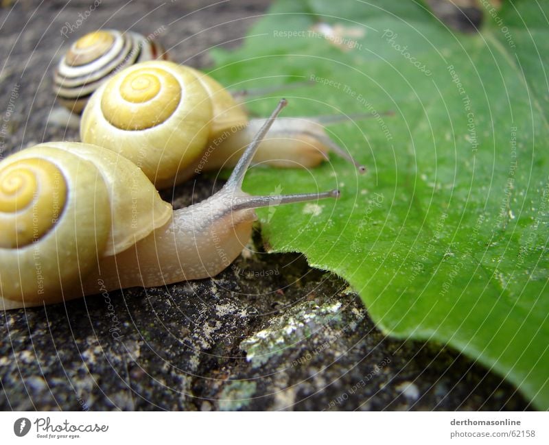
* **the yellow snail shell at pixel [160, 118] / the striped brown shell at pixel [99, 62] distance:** 0.019 m
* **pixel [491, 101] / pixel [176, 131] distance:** 0.050 m
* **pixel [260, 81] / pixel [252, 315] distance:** 0.051 m
